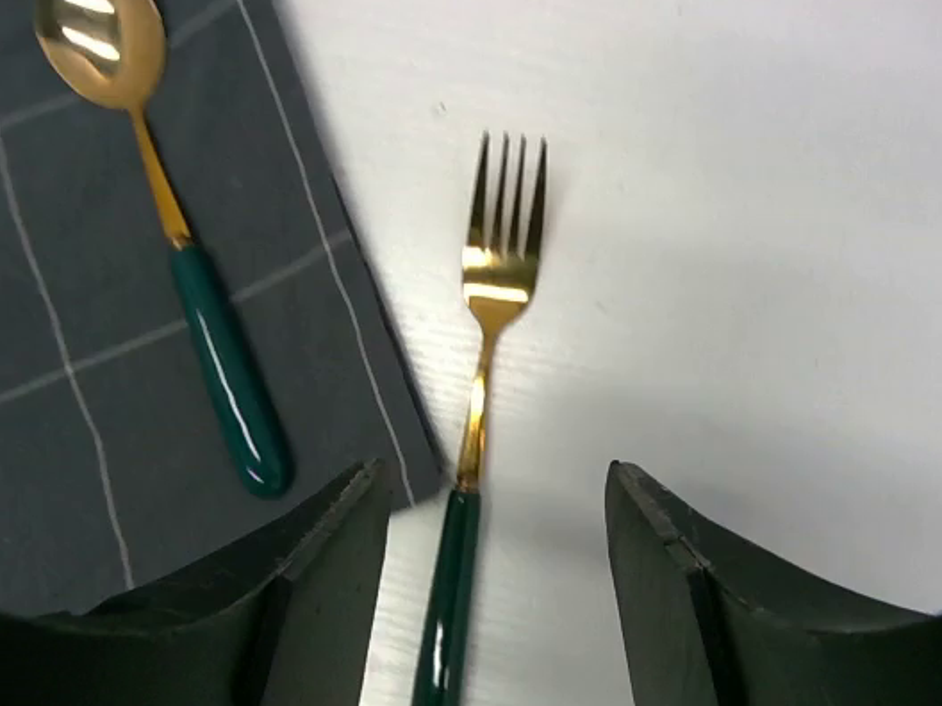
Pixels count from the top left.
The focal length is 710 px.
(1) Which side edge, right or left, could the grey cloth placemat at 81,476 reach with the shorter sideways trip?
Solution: Left
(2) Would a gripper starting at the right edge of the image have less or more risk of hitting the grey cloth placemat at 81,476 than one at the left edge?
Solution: Less
